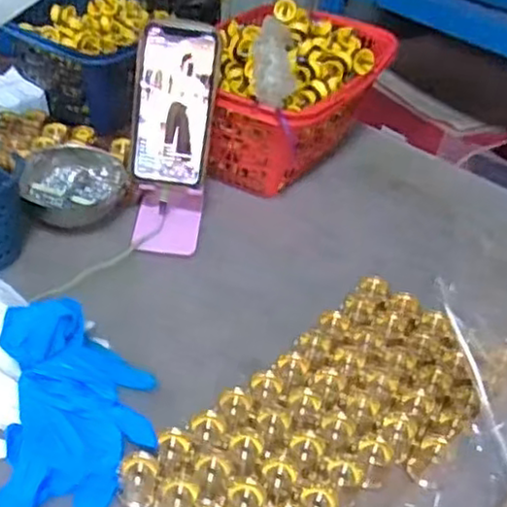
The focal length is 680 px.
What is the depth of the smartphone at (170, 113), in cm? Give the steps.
Opposite edges: (179, 19), (164, 184)
Physical size across the line of sight: about 16.1 cm
Size in pixels = sqrt((179 - 164)^2 + (184 - 19)^2) = 166 px
Depth = focal length * physical size / size in pixels = 680 * 16.1 / 166 = 66.0 cm
